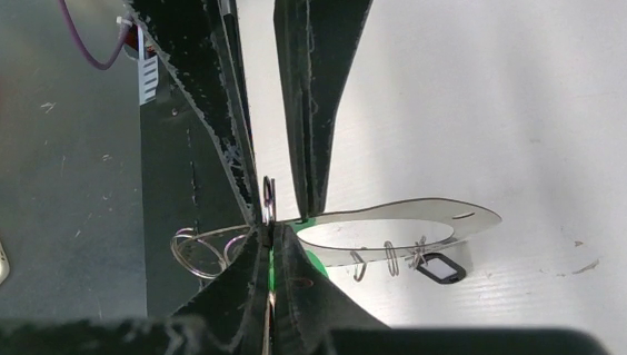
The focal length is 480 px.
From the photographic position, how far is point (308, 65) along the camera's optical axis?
0.371 ft

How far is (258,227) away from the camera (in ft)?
0.453

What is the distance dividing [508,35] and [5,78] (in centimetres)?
64.4

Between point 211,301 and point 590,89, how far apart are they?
1.172 ft

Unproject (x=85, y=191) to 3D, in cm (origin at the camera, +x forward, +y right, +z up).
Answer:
(52.7, -26.1, -1.7)

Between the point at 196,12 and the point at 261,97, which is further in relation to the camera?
the point at 261,97

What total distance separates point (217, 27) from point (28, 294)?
543mm

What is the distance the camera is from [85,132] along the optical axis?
0.551 metres

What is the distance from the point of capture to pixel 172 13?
0.319 ft

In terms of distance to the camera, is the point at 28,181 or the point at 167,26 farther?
the point at 28,181

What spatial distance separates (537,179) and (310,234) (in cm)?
17.7

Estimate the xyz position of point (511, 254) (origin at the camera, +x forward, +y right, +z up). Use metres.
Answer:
(0.349, 0.139, -0.054)

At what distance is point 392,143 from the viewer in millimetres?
404

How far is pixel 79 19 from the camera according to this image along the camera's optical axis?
0.612 meters

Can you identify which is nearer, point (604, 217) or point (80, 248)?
point (604, 217)

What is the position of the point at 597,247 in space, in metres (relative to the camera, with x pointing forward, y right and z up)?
(0.331, 0.187, -0.046)

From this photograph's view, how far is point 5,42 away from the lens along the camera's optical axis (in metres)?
0.669

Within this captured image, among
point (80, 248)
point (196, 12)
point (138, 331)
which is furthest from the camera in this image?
point (80, 248)

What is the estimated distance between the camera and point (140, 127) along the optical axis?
0.516m

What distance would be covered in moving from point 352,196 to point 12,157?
0.468m

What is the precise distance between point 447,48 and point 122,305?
387mm

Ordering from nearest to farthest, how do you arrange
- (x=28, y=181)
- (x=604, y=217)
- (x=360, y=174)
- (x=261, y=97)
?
(x=604, y=217), (x=360, y=174), (x=261, y=97), (x=28, y=181)

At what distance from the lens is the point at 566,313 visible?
1.077 ft
